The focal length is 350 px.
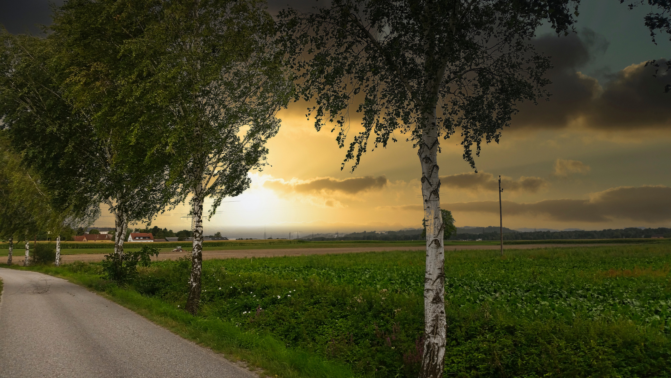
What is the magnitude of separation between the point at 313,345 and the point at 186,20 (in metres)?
14.2

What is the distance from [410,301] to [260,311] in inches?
222

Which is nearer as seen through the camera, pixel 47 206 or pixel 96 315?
pixel 96 315

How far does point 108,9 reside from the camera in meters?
15.0

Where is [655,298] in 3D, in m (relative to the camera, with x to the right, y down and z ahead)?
(12.85, 4.39, 13.90)

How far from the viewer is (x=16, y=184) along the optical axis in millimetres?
28266

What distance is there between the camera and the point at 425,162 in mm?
7270

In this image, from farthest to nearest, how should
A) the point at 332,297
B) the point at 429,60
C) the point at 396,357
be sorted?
1. the point at 332,297
2. the point at 396,357
3. the point at 429,60

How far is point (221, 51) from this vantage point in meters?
14.8

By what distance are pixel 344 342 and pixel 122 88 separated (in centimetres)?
1279

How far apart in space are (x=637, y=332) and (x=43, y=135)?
96.9ft

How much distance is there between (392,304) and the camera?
11.8 meters

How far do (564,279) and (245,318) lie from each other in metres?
17.1

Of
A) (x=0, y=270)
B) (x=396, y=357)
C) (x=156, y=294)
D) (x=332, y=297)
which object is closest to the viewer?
(x=396, y=357)

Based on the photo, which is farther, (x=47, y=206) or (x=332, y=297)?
(x=47, y=206)

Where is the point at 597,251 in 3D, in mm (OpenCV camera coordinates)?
(37533, 8942, 49656)

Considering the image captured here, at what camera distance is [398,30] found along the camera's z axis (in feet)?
24.6

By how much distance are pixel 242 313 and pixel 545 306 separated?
1132cm

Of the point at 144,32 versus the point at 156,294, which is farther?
the point at 156,294

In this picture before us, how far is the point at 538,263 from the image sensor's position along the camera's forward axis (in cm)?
3206

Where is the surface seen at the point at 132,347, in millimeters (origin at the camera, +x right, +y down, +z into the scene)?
(-5881, 4587, 10031)

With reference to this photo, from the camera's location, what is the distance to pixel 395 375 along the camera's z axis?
8398 millimetres

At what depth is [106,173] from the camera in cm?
2031
